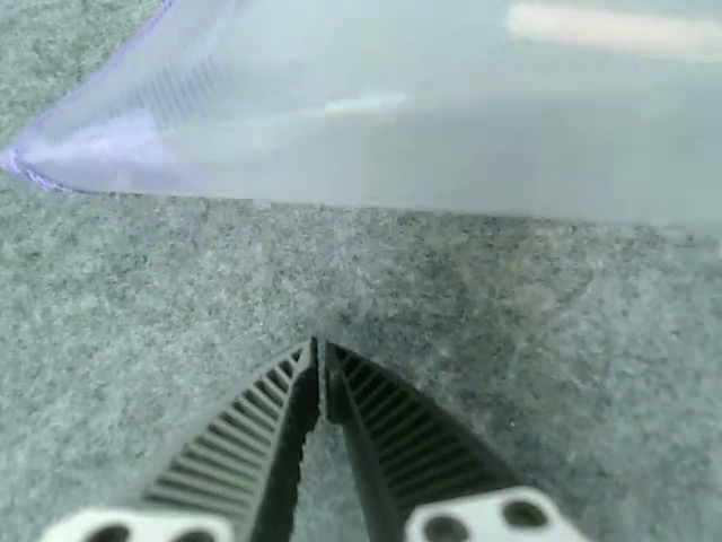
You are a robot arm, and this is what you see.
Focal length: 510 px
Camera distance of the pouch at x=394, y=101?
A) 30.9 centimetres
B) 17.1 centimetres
B)

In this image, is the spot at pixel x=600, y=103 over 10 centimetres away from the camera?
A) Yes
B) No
A)

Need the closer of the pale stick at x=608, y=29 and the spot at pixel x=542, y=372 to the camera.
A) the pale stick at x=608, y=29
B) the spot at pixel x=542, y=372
B)

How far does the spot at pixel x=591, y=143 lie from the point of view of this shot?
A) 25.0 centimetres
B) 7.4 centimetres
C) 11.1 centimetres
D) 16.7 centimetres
D)

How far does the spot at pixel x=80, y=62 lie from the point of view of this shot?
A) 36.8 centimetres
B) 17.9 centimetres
B)

